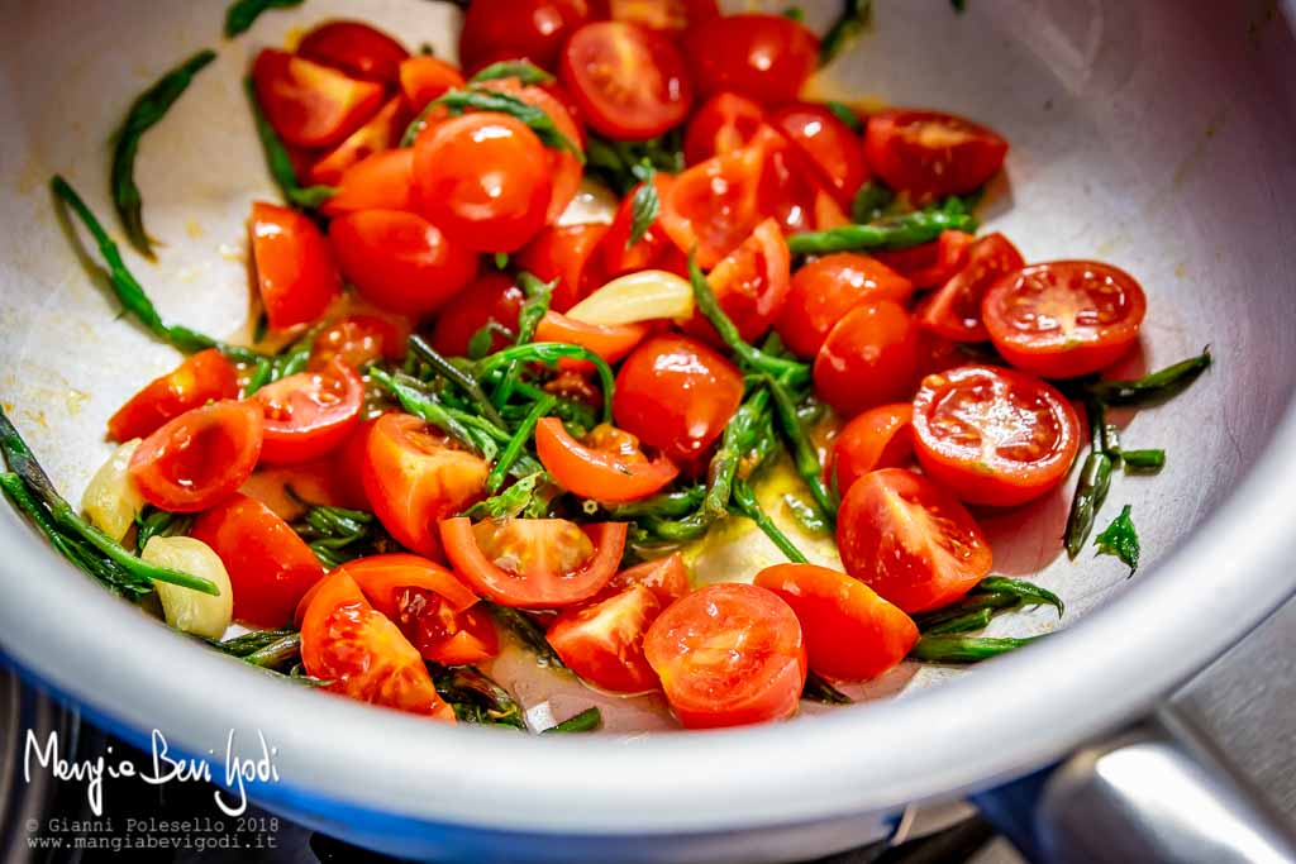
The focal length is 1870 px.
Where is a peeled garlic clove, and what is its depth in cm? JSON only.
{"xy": [187, 598], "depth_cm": 32.0}
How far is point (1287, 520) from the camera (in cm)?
27.8
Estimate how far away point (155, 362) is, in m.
0.36
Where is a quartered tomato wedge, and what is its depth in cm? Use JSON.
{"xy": [534, 558], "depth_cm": 33.0}
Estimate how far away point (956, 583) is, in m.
0.32
